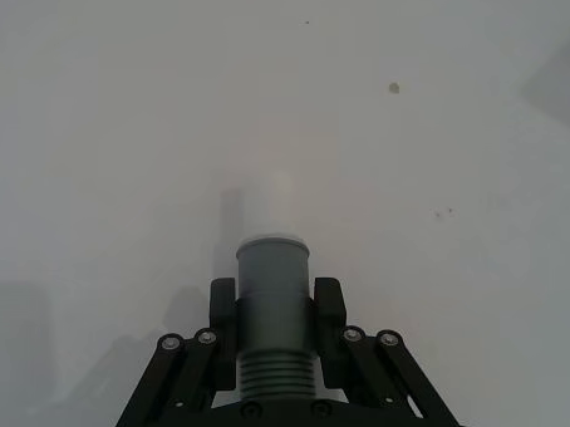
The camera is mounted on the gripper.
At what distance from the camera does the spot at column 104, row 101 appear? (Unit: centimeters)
24.7 cm.
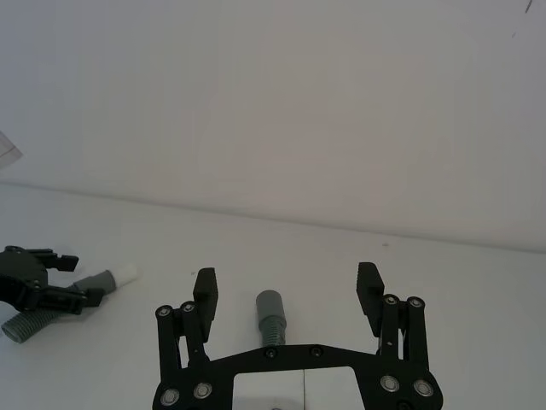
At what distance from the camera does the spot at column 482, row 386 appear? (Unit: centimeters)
29.6 cm.
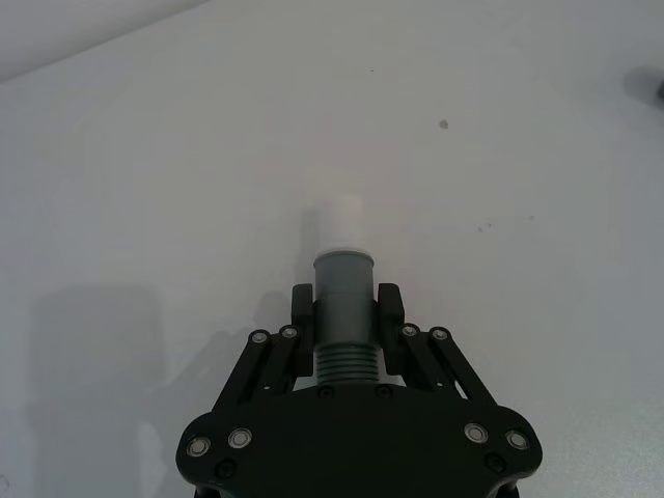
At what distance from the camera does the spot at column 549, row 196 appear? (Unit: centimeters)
21.2 cm.
